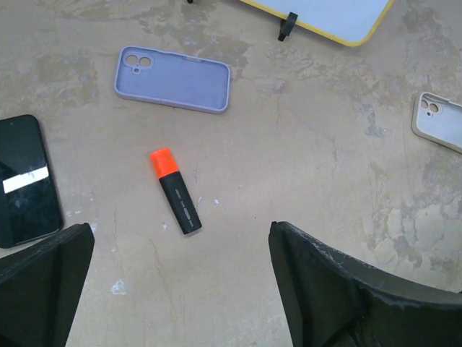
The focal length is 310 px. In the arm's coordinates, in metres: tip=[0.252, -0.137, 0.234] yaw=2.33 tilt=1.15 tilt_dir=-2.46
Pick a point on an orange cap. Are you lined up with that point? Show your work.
Orange cap: at (162, 159)
Where the gripper would land if lowered vertically: (159, 257)
Gap right in the image ≈ -0.001 m
Gap up in the image ≈ 0.112 m
Image right, in the arm's axes = (cos(yaw), sin(yaw)) = (cos(2.33), sin(2.33)) = (-0.688, 0.725)
Image up, in the arm's axes = (-sin(yaw), cos(yaw)) = (-0.725, -0.688)
Move = gap right * image right + gap up * image up = -0.001 * (-0.688, 0.725) + 0.112 * (-0.725, -0.688) = (-0.081, -0.078) m
Goal = tip + move = (0.252, -0.137) + (-0.081, -0.078) = (0.171, -0.215) m
Length of the move = sqrt((-0.081)^2 + (-0.078)^2) = 0.112 m
Lined up (within 0.02 m)? 0.112 >= 0.02, so no
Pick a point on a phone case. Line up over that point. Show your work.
Phone case: at (162, 77)
Where the gripper would land if lowered vertically: (159, 257)
Gap right in the image ≈ -0.005 m
Gap up in the image ≈ 0.233 m
Image right, in the arm's axes = (cos(yaw), sin(yaw)) = (cos(2.33), sin(2.33)) = (-0.688, 0.725)
Image up, in the arm's axes = (-sin(yaw), cos(yaw)) = (-0.725, -0.688)
Move = gap right * image right + gap up * image up = -0.005 * (-0.688, 0.725) + 0.233 * (-0.725, -0.688) = (-0.165, -0.164) m
Goal = tip + move = (0.252, -0.137) + (-0.165, -0.164) = (0.087, -0.301) m
Length of the move = sqrt((-0.165)^2 + (-0.164)^2) = 0.233 m
Lined up before moving (within 0.02 m)? 0.233 >= 0.02, so no
